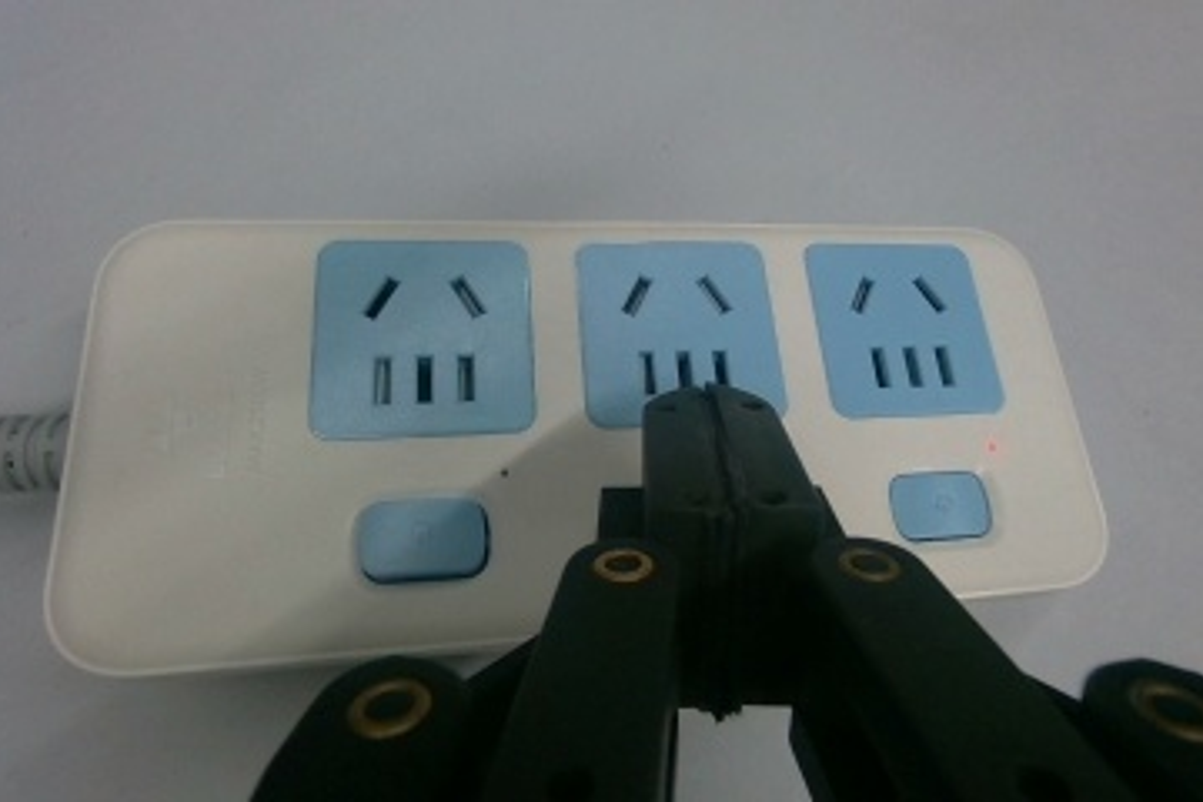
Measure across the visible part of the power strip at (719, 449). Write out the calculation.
Actual size ≈ 16.5 cm
Edge pixels: (71, 449), (1081, 449)
Apparent size = 1081 - 71 = 1010 px
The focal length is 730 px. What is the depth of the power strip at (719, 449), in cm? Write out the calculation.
Distance = focal length × actual size / apparent size = 730 × 16.5 / 1010 = 11.9 cm
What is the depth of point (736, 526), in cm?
7.7
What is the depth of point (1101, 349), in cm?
17.7
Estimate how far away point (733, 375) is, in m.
0.124
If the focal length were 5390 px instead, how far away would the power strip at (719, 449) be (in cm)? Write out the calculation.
Distance = focal length × actual size / apparent size = 5390 × 16.5 / 1010 = 88.1 cm
